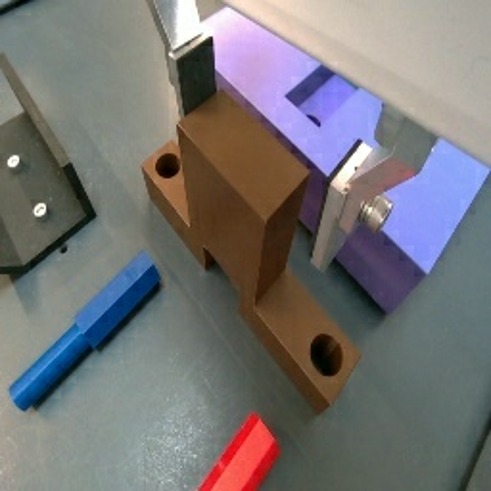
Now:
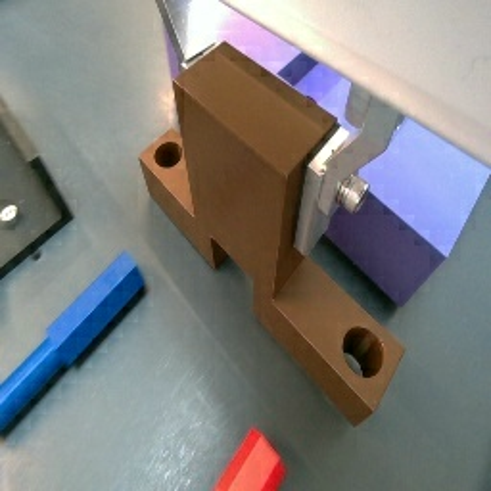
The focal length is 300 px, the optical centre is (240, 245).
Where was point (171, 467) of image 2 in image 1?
[180, 442]
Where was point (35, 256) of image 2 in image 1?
[62, 249]
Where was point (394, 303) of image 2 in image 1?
[382, 311]
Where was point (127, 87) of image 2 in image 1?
[145, 94]
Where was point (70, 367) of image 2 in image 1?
[93, 350]
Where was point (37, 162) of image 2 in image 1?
[69, 167]
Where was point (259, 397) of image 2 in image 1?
[259, 387]
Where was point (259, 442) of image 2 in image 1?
[257, 425]
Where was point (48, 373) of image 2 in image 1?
[76, 354]
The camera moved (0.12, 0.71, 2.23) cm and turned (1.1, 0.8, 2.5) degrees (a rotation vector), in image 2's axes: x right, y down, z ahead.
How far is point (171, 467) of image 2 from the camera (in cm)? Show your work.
In image 1: (180, 442)
Lens distortion: small, but non-square pixels can throw off triangulation
Estimated depth ~ 15.7 cm
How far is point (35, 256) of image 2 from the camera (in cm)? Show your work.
In image 1: (62, 249)
Lens distortion: small
Corrected for the turn = (62, 249) rotated by (-1.1, -0.8, -2.5) degrees = (57, 263)
Shift in x = 57 - 35 = 22 px
Pixels from centre = 57 - 240 = -183 px
Depth = (focal length * move right - pixels from centre * move ahead) / shift = (300 * 0.12 - (-183) * 2.23) / 22 = (36 - (-408.09)) / 22 = 444.09 / 22 = 20.2 cm
